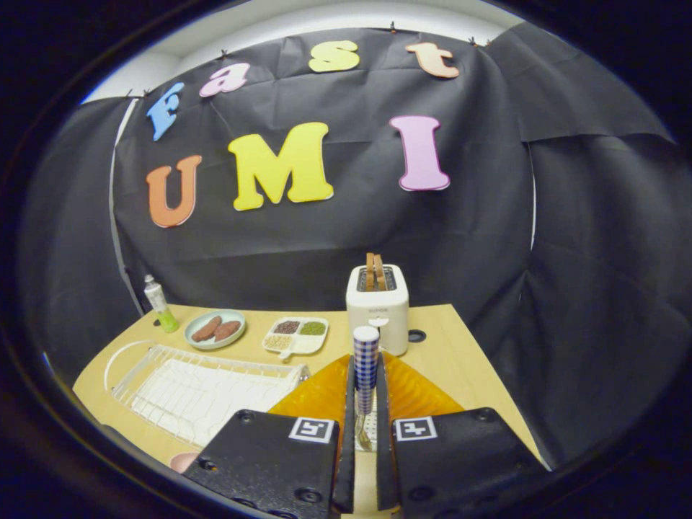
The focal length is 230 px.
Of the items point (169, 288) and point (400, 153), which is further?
point (169, 288)

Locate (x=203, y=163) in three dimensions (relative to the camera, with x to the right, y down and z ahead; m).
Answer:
(-0.523, -0.395, 0.649)

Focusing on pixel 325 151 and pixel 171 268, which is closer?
pixel 325 151

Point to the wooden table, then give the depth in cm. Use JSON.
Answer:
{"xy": [454, 353], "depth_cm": 40.8}

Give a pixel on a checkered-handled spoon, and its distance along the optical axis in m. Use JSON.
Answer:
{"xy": [365, 360], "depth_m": 0.100}

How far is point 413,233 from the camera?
2.279 ft

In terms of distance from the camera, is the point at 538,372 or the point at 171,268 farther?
the point at 171,268

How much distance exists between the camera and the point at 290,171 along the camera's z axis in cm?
66.2

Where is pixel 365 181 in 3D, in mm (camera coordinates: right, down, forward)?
(55, -269, 660)

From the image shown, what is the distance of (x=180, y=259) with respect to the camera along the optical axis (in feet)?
2.392

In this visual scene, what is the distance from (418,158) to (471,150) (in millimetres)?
201

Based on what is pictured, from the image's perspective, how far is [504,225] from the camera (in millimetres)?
660

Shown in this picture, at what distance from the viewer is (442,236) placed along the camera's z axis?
691mm

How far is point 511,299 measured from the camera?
2.364 ft

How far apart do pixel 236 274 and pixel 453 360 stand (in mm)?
709

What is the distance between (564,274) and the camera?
472 millimetres

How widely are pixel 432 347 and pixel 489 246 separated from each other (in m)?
0.474

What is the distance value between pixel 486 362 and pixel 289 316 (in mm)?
531

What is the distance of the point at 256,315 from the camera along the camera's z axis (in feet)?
2.215
